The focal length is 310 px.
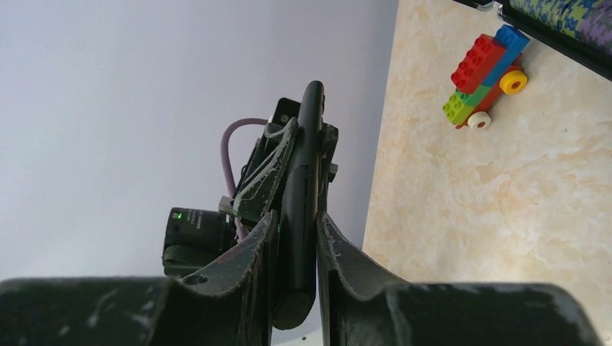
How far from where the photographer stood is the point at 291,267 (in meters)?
0.113

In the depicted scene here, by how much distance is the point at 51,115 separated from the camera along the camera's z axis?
23.99 inches

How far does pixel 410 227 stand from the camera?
57.7 centimetres

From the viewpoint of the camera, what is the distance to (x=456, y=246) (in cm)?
46.3

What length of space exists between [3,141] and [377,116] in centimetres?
79.0

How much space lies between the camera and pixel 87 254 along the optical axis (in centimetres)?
65.7

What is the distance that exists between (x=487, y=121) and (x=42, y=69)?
2.582 ft

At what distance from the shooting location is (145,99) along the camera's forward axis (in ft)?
2.133

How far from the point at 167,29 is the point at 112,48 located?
4.51 inches

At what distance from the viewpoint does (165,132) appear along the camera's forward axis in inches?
26.29

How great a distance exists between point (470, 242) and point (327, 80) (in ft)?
1.572

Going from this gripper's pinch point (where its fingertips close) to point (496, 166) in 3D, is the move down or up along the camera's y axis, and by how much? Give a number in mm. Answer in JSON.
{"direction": "up", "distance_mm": 31}

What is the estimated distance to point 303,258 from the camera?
0.115 m

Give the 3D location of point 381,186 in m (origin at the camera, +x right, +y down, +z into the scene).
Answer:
(0.168, 0.025, 0.699)

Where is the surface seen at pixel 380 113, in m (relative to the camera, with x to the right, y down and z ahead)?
(0.188, -0.156, 0.790)

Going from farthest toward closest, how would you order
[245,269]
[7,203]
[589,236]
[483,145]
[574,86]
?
[7,203] > [483,145] > [574,86] > [589,236] > [245,269]

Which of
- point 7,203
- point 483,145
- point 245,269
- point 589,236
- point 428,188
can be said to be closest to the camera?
point 245,269

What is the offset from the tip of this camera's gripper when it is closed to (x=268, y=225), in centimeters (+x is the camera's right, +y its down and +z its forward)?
(-1.1, -0.1, -2.8)

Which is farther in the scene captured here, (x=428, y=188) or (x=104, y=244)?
(x=104, y=244)

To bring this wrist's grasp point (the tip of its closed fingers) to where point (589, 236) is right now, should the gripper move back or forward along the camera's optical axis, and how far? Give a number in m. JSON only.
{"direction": "forward", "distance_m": 0.150}

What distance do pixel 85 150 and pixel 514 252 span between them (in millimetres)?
763

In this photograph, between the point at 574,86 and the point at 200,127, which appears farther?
the point at 200,127

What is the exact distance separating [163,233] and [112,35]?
0.422m

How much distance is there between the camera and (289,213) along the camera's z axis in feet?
0.425

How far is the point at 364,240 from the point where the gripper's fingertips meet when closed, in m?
0.630

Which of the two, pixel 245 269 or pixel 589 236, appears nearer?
pixel 245 269

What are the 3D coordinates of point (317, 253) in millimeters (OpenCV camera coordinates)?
(4, 30, 121)
